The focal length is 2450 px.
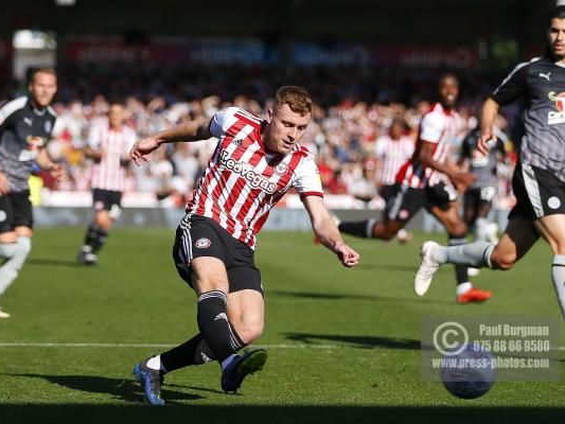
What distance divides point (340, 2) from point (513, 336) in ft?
202

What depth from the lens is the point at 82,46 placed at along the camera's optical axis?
7835 cm

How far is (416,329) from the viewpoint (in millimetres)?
20801

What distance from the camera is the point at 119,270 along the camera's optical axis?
3252 centimetres

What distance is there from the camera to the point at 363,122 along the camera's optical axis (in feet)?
217

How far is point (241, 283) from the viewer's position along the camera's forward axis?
13.4 m

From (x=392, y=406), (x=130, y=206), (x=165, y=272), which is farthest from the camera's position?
(x=130, y=206)

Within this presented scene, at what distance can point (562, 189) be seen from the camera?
53.1 feet

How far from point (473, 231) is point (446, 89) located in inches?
647

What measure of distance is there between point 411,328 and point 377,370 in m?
4.98

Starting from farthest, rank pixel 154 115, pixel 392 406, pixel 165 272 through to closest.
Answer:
pixel 154 115 → pixel 165 272 → pixel 392 406

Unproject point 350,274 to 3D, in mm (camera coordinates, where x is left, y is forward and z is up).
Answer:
(-890, 32097, -814)

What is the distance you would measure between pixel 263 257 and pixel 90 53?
41584 mm

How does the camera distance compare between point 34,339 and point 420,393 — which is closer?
point 420,393

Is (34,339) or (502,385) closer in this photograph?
(502,385)

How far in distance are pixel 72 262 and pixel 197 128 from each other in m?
21.3

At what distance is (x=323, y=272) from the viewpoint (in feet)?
106

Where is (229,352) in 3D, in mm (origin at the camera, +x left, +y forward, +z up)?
(262, 12077, -694)

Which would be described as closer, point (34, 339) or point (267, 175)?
point (267, 175)

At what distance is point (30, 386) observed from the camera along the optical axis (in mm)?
14370

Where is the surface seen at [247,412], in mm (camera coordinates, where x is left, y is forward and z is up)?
(176, 12312, -1011)

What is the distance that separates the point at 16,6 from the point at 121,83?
22.1 ft

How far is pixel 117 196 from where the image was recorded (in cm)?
3537
